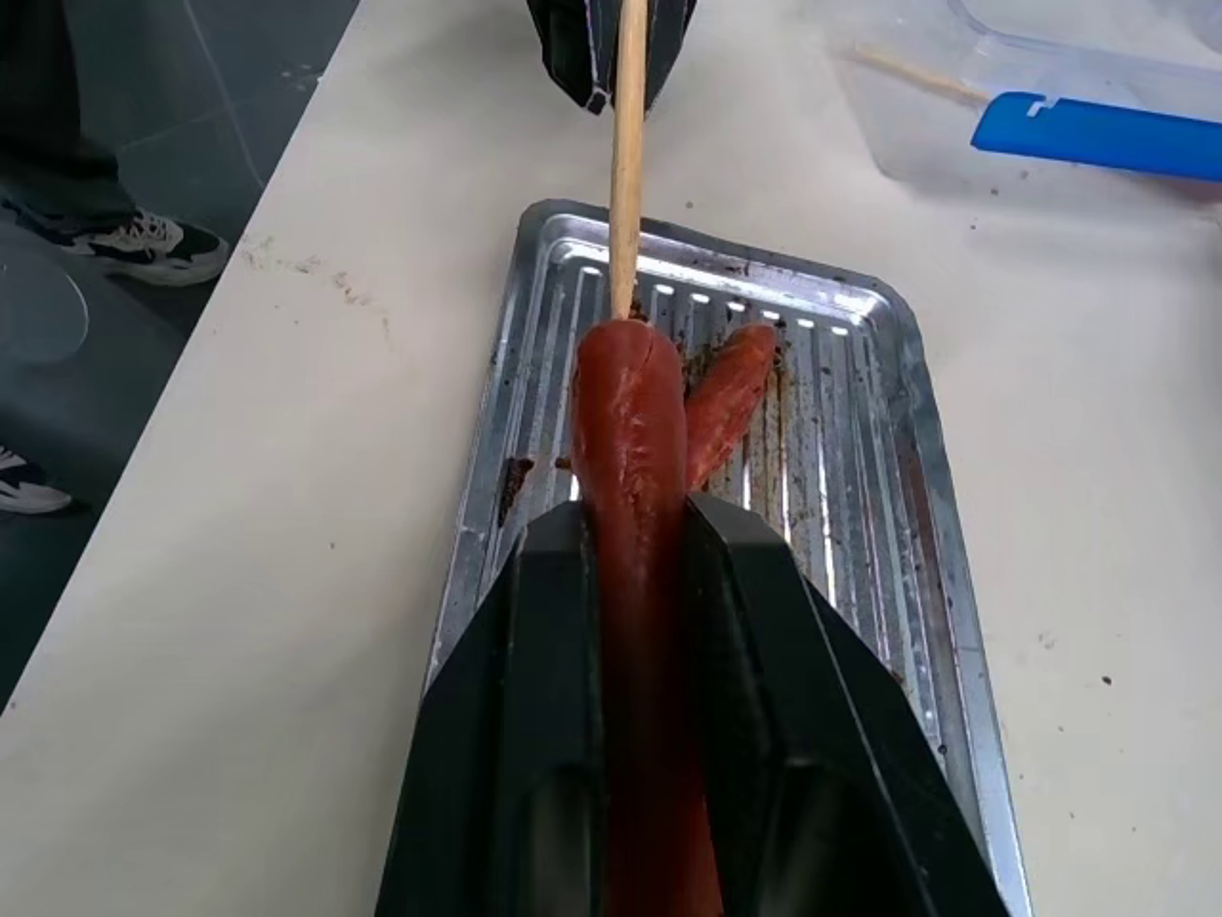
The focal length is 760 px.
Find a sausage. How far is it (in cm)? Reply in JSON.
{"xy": [722, 402], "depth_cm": 20.2}
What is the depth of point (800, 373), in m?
0.234
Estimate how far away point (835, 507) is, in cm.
21.2
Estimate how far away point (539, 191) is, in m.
0.253
